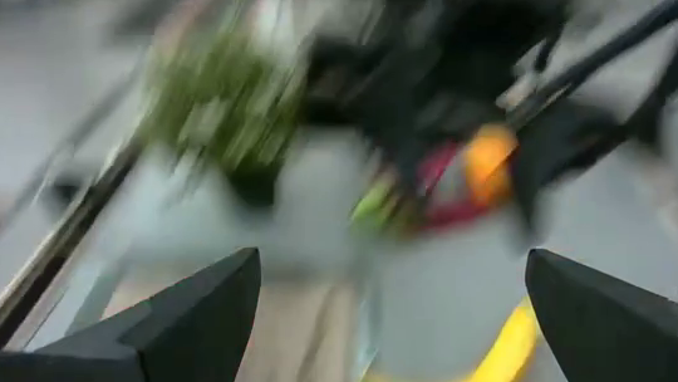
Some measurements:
From where this photo was taken, how far away is pixel (480,261)?
Options: 25.3cm | 8.6cm | 14.7cm | 43.4cm
Answer: 43.4cm
Tell me which of pixel (290,220) and pixel (441,288) is more distant from the lens.
Options: pixel (441,288) | pixel (290,220)
Answer: pixel (290,220)
Find the depth of pixel (167,116).
Options: 62.0cm | 104.5cm | 36.7cm | 21.8cm
Answer: 36.7cm
If you measured from the camera, would pixel (94,18) or pixel (559,226) be closer?
Options: pixel (559,226) | pixel (94,18)
Answer: pixel (559,226)
How far does the camera sit from pixel (59,84)?
Options: 88.0cm | 242.8cm | 146.2cm
Answer: 242.8cm
Say how far pixel (480,261) is from pixel (559,226).
Options: 11.5cm | 6.4cm
Answer: 11.5cm
